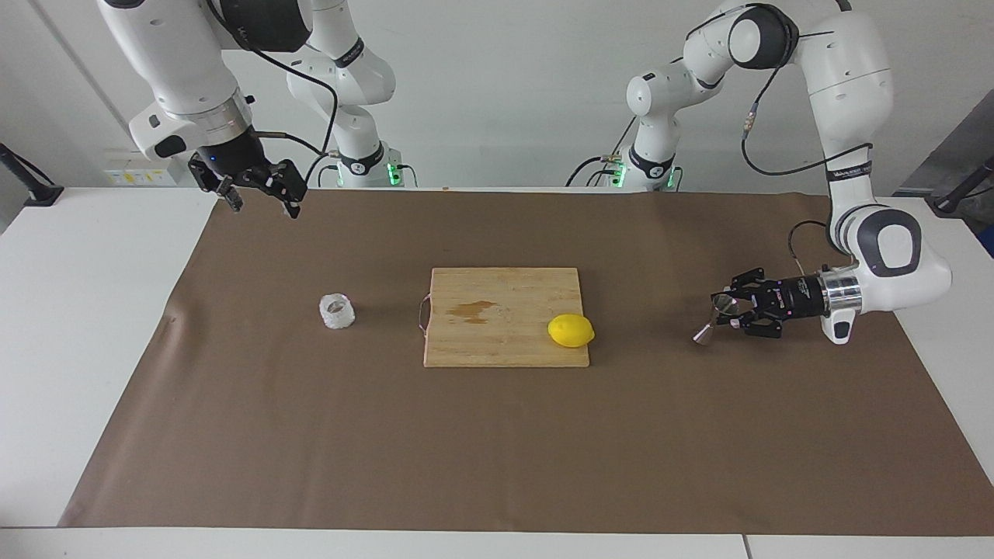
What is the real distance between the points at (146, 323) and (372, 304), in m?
0.47
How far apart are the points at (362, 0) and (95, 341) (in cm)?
117.2
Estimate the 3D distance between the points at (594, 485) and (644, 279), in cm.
47.5
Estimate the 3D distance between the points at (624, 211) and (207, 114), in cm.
94.1
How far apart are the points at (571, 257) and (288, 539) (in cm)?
78.5
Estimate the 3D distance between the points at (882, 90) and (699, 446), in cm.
64.8
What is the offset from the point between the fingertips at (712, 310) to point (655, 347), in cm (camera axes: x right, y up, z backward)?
-8.4, -8.2, -7.7
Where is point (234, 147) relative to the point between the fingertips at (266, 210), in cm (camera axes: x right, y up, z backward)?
3.1, 5.7, 14.7
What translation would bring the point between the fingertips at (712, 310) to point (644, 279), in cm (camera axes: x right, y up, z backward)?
-7.6, 6.0, -17.8
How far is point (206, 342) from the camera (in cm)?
97.9
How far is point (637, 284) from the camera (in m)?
1.08
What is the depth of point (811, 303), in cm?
82.3
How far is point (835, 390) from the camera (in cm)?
93.8
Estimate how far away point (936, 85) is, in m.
1.71
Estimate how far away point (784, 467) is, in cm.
84.7
